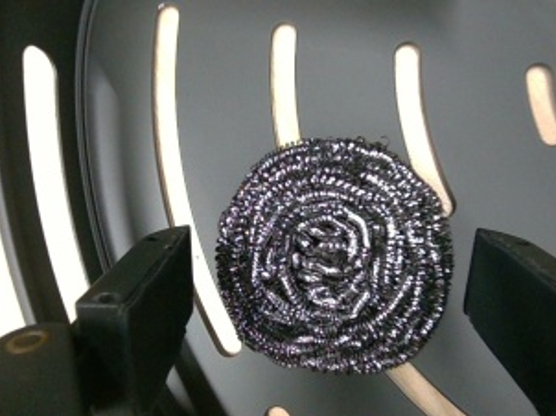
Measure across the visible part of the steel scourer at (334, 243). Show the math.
Real size ≈ 5.6 cm
Endpoints: (334, 138), (334, 370)
Size in pixels = 370 − 138 = 232 px
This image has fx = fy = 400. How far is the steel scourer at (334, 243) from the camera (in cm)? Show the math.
Depth = focal length × real size / size in pixels = 400 × 5.6 / 232 = 9.7 cm
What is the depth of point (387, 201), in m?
0.09
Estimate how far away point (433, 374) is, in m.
0.13
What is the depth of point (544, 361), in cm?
7.1
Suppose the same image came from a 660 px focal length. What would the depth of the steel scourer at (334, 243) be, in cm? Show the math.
Depth = focal length × real size / size in pixels = 660 × 5.6 / 232 = 15.9 cm
